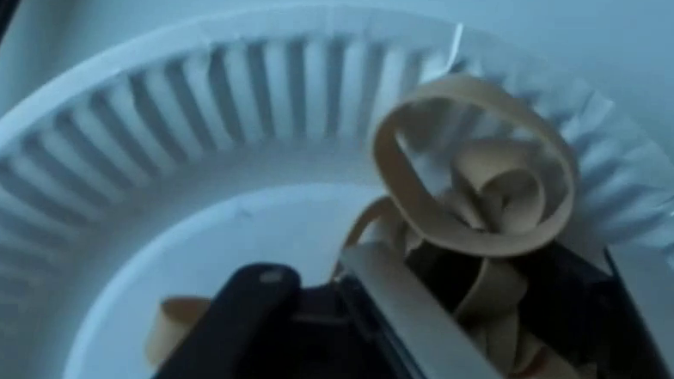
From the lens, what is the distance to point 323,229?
15.7 cm

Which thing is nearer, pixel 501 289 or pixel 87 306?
pixel 501 289

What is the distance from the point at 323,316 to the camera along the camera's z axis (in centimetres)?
11.0

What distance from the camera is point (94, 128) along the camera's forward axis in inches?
5.49

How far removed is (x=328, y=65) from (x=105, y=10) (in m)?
0.05

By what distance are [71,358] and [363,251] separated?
89 millimetres

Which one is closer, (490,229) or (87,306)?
(490,229)

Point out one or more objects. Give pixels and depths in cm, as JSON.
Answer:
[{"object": "plate", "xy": [104, 134], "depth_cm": 14.1}]

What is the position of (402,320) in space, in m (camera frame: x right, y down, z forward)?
(0.011, 0.022, 0.106)

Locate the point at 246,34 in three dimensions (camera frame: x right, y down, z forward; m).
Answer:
(-0.019, -0.032, 0.130)

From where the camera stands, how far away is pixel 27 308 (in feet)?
0.53

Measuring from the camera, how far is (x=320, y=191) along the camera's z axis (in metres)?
0.15

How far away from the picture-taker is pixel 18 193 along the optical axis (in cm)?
14.6

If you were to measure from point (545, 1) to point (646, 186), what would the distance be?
5.0 cm

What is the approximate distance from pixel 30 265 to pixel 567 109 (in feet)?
0.43

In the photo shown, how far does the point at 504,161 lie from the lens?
0.445ft

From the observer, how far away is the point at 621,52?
0.479 ft
